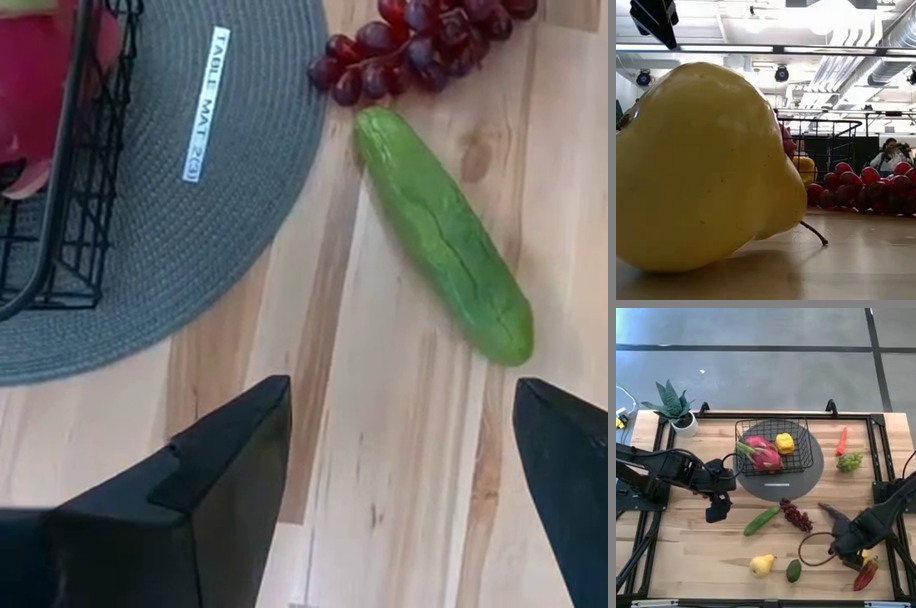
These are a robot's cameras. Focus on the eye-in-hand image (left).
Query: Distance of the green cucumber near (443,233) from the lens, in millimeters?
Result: The depth of the green cucumber near (443,233) is 274 mm.
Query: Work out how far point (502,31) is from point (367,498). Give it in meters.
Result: Going straight from point (502,31) to point (367,498) covers 0.272 m.
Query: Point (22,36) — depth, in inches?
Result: The depth of point (22,36) is 7.9 in.
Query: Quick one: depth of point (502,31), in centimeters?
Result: Looking through the camera, point (502,31) is about 30.1 cm away.
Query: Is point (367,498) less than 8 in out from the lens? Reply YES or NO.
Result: NO
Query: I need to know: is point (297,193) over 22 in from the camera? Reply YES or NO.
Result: NO
